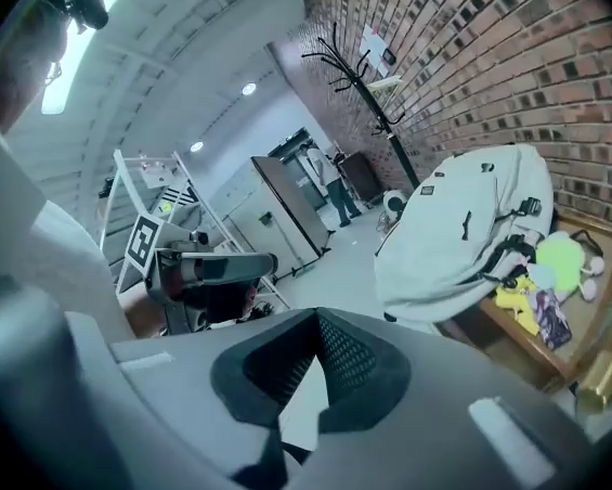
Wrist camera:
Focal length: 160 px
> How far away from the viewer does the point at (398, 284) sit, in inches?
12.3 in
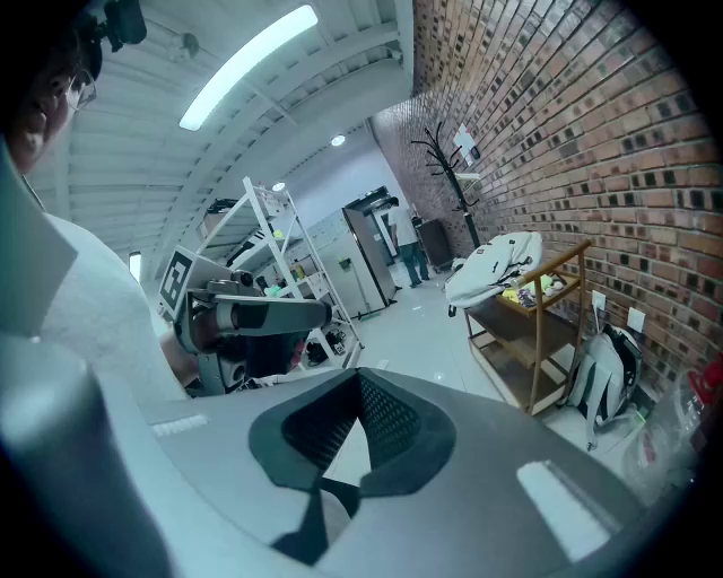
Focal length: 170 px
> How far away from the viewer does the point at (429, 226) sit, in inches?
122.3 in
